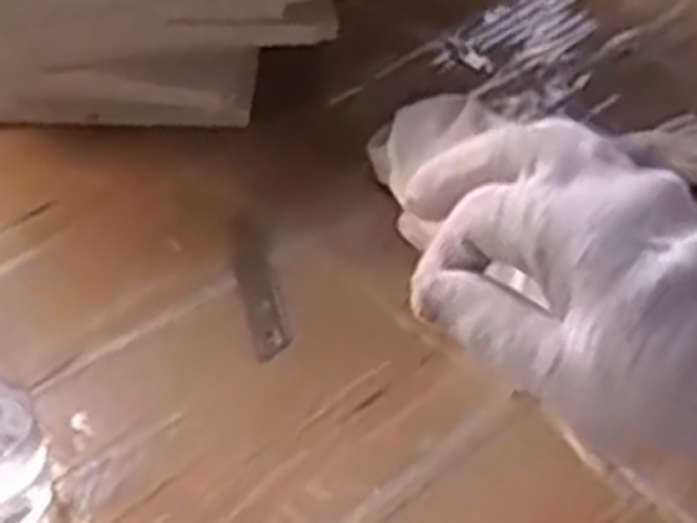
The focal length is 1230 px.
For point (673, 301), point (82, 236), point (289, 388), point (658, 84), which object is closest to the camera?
point (673, 301)

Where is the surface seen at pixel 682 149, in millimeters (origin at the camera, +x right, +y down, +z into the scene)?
(162, -54, 611)

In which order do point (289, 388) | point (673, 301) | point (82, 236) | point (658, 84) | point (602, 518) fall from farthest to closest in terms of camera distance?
point (658, 84) > point (82, 236) > point (289, 388) > point (602, 518) > point (673, 301)

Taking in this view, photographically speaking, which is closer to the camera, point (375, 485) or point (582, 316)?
point (582, 316)

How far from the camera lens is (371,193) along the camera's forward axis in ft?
2.087

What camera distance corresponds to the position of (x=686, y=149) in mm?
610

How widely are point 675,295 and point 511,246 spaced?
0.051m

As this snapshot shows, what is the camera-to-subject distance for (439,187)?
0.422 metres

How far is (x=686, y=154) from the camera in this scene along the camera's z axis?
61.0 centimetres

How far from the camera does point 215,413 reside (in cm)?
52.6

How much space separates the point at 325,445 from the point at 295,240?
13.5 centimetres

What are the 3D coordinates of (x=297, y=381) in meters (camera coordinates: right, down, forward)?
(-0.023, 0.053, 0.543)

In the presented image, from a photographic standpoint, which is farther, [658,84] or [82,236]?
[658,84]

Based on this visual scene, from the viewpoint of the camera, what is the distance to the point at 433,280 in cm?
39.8

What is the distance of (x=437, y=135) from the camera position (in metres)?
0.572

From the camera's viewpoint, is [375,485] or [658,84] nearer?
[375,485]

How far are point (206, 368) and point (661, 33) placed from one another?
38.6 cm

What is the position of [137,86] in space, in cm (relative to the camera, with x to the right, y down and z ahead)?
(-11.5, -9.5, 66.6)

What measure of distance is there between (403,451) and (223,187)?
20.4 cm

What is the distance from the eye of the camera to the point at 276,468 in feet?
1.663

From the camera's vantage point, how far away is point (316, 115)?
2.377 ft

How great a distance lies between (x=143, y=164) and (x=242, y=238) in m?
0.086

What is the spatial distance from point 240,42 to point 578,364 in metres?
0.341
